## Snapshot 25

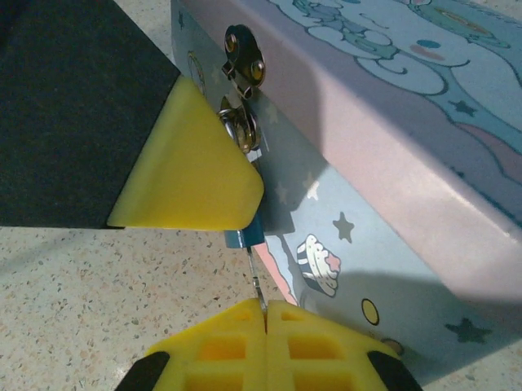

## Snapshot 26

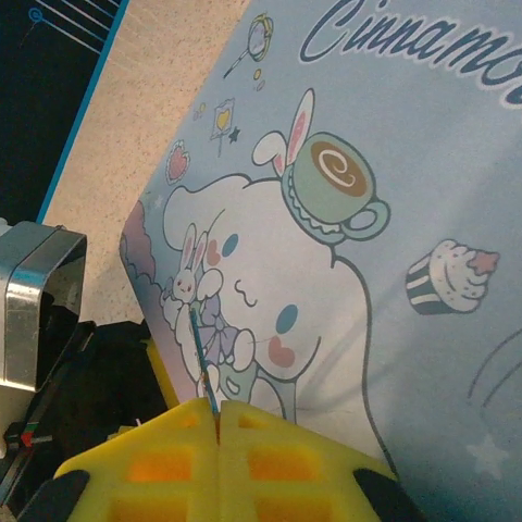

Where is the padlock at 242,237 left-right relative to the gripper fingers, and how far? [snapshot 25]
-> Left: 0.7 cm.
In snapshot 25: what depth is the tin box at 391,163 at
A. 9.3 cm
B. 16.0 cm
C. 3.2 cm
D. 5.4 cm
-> D
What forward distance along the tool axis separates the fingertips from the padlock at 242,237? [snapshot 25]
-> 1.2 cm.
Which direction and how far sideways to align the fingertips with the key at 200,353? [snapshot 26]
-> Left: 0.6 cm.
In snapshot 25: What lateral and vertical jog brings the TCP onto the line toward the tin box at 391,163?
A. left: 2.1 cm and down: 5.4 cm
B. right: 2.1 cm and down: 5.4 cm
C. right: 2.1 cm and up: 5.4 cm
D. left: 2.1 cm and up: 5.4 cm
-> C
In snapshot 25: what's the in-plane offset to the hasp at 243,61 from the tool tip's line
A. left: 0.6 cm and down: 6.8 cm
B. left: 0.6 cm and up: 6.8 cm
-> B
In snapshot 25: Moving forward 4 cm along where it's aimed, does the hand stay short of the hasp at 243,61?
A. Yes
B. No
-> B
